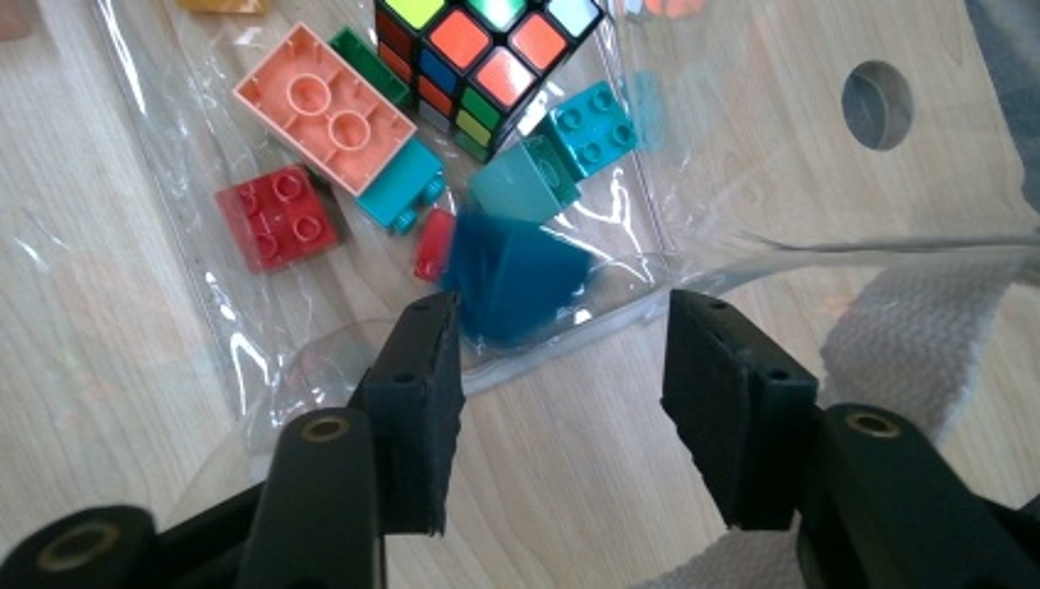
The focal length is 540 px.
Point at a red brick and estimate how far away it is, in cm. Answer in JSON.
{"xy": [278, 219], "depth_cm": 19.3}
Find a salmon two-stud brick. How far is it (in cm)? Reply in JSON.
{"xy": [327, 111], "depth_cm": 17.4}
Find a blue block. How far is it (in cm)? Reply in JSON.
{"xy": [516, 288], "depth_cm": 20.7}
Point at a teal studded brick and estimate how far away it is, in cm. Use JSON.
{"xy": [594, 128], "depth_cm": 22.5}
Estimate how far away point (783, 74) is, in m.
0.276
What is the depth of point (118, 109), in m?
0.196
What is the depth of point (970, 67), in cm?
30.9
